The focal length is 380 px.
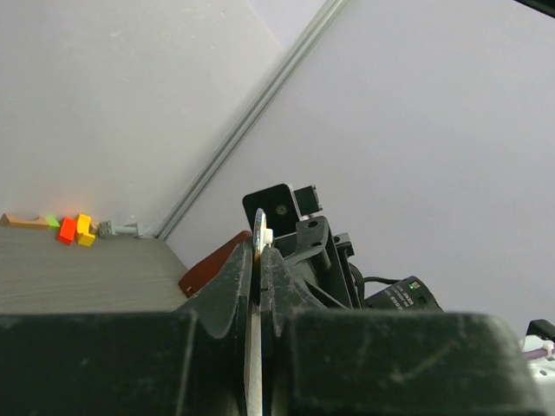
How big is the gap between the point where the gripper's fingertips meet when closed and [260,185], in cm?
79.2

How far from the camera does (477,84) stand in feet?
2.531

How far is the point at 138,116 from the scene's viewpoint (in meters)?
0.718

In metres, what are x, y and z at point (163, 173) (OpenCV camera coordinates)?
(-0.272, -0.081, 0.879)

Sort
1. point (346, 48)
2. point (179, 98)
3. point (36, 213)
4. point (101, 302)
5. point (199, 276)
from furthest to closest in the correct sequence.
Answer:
point (346, 48) > point (199, 276) > point (179, 98) > point (36, 213) > point (101, 302)

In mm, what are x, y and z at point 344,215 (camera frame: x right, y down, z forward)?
(148, 16, 844)

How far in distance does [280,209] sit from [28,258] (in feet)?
1.702

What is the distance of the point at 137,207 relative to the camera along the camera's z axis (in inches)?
34.97

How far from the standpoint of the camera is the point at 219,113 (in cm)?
89.2

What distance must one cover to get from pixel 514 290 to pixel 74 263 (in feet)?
2.649

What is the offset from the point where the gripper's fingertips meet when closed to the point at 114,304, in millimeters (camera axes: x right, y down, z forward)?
(-281, 153, 501)

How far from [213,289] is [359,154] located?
0.792 meters

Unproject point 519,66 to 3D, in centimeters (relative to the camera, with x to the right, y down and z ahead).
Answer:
(47.0, -27.7, 74.6)

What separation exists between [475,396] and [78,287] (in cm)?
70.3

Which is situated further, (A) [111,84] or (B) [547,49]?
(B) [547,49]

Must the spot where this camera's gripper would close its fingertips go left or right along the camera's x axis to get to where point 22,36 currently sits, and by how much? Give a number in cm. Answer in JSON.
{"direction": "left", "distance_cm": 33.4}

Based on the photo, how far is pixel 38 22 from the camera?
49.0 cm

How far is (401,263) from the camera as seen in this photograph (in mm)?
782

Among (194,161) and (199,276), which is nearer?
(199,276)

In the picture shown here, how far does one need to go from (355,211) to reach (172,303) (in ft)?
1.453

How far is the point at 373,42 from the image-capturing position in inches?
34.31

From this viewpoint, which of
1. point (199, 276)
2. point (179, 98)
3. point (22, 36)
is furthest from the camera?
point (199, 276)

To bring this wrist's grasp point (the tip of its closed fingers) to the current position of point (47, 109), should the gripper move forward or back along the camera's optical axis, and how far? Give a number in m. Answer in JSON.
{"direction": "forward", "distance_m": 0.426}

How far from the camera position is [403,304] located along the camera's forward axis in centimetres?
29.4

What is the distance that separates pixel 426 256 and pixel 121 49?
2.234ft

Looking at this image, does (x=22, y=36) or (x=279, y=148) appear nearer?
(x=22, y=36)

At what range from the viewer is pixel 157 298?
756 mm
